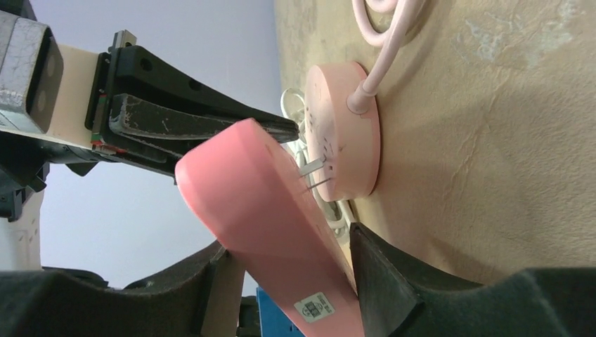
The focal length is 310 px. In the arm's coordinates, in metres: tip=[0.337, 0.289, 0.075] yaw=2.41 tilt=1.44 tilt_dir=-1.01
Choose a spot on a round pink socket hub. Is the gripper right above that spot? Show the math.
Round pink socket hub: at (342, 131)
Going straight down, the gripper lands at: (412, 215)
Gap right in the image ≈ -0.048 m
Gap up in the image ≈ 0.027 m
Image right, in the arm's axes = (cos(yaw), sin(yaw)) = (cos(2.41), sin(2.41)) = (-0.744, 0.668)
Image up, in the arm's axes = (-sin(yaw), cos(yaw)) = (-0.668, -0.744)
Move = gap right · image right + gap up · image up = -0.048 · (-0.744, 0.668) + 0.027 · (-0.668, -0.744) = (0.018, -0.052) m
Goal = tip + move = (0.337, 0.289) + (0.018, -0.052) = (0.355, 0.237) m
Length of the move = √(0.018² + (-0.052)²) = 0.055 m
Lined up (within 0.02 m)? 0.055 ≥ 0.02, so no
